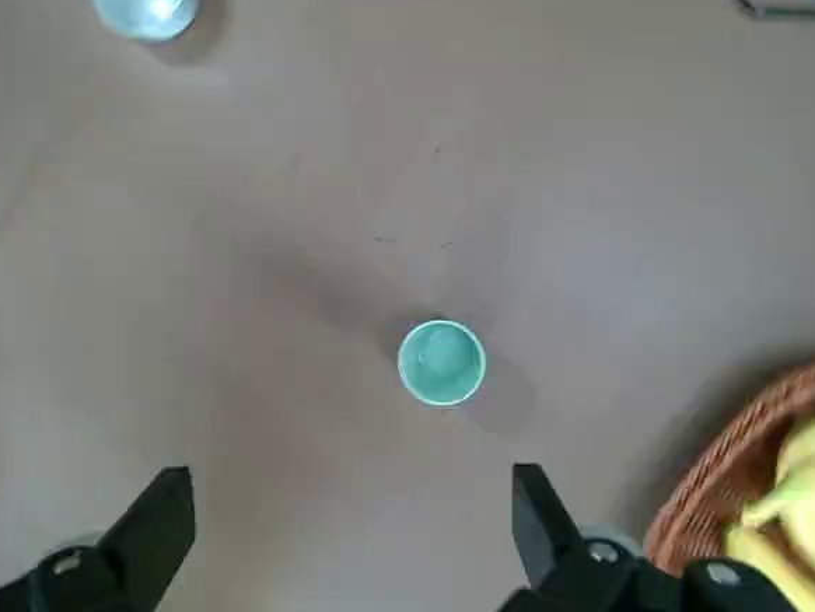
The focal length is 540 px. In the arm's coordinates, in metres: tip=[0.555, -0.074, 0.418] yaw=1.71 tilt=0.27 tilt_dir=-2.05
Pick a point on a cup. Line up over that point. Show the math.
Cup: at (439, 362)
Spot straight below the gripper: (466, 345)
Error right in the image: about -0.029 m
Error up in the image: about -0.017 m
Image right, in the arm's axes = (cos(yaw), sin(yaw)) = (cos(1.71), sin(1.71)) = (-0.139, 0.990)
Image up, in the arm's axes = (-sin(yaw), cos(yaw)) = (-0.990, -0.139)
Move = error right * image right + error up * image up = -0.029 * (-0.139, 0.990) + (-0.017) * (-0.990, -0.139) = (0.021, -0.026) m
Target = tip + move = (0.555, -0.074) + (0.021, -0.026) = (0.576, -0.100) m
Length of the move = sqrt(0.021^2 + (-0.026)^2) = 0.033 m
Already lined up (within 0.02 m)? 0.033 >= 0.02, so no
